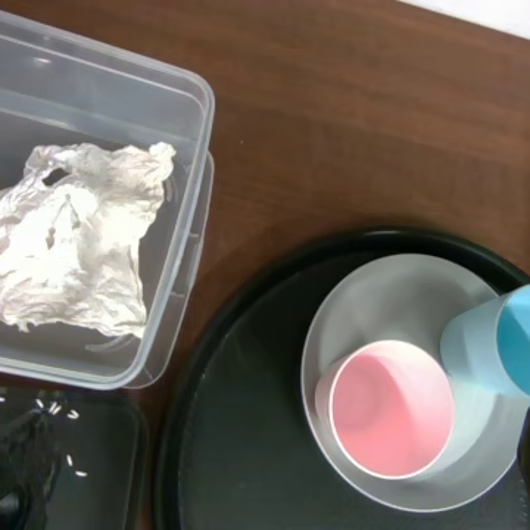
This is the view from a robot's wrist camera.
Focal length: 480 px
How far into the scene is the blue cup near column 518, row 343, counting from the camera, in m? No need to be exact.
It's 0.36 m away.

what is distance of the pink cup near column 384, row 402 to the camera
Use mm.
The depth is 290 mm.

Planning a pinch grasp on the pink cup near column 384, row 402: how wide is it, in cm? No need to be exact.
7 cm wide.

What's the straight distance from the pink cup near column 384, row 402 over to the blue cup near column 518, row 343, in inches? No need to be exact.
Estimated: 5 in.

